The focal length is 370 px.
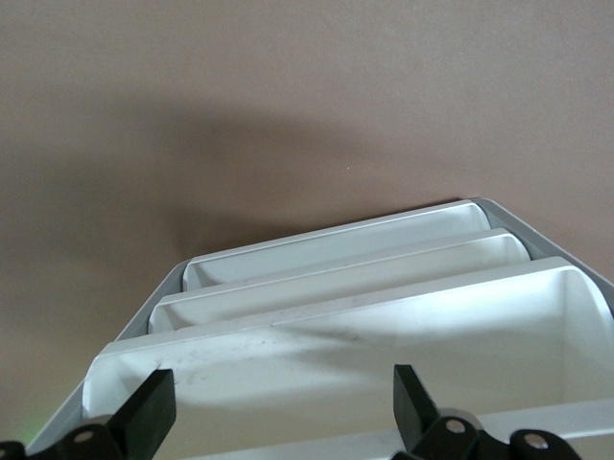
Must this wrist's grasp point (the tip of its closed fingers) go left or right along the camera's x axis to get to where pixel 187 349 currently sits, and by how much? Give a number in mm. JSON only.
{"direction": "left", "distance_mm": 57}

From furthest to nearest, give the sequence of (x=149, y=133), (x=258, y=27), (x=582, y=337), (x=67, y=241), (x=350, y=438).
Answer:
(x=67, y=241), (x=149, y=133), (x=258, y=27), (x=582, y=337), (x=350, y=438)

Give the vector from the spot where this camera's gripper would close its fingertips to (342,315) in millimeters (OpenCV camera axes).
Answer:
(27, -21, 24)

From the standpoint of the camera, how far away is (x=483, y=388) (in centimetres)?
19.8

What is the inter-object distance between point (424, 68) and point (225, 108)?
6.19 inches

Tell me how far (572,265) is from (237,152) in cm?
24.3

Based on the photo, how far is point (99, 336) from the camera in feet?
1.272

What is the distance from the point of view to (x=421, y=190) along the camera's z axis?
12.56 inches

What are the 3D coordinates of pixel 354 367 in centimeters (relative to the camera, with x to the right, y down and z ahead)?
(2.4, 7.1, 19.7)

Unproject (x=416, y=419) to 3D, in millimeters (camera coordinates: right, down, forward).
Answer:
(33, 58, 115)

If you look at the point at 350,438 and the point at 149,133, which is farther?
the point at 149,133

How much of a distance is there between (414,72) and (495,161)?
0.101 m

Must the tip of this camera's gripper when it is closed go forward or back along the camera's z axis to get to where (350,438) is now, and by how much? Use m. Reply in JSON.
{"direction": "back", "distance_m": 0.025}

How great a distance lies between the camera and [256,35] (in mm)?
275

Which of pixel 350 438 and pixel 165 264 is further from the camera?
pixel 165 264

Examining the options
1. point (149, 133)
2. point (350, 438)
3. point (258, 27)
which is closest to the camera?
point (350, 438)

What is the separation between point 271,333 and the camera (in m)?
0.195

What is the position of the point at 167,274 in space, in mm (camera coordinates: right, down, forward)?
(-137, 39, 357)

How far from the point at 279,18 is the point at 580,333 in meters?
0.272

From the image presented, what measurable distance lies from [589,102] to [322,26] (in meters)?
0.216

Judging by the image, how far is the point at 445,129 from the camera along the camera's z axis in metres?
0.299

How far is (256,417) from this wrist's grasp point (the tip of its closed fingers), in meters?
0.068

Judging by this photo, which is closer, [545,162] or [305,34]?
[305,34]

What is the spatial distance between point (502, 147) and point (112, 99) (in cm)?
31.7

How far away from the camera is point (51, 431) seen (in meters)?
0.178

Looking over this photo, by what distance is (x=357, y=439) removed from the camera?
139mm

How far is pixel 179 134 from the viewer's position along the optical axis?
305 millimetres
